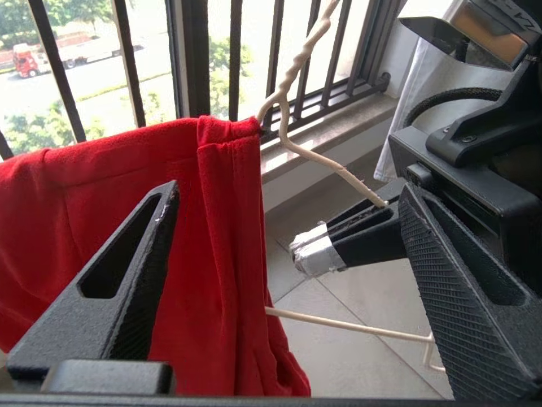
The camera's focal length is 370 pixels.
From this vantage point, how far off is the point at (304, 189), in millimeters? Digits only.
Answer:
1335
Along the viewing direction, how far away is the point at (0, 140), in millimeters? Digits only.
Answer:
620
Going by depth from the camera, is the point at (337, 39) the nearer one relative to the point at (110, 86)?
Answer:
Nope.
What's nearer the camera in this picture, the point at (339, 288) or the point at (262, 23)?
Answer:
point at (262, 23)
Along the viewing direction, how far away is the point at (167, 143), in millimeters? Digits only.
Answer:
180
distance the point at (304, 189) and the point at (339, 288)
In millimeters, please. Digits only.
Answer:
374
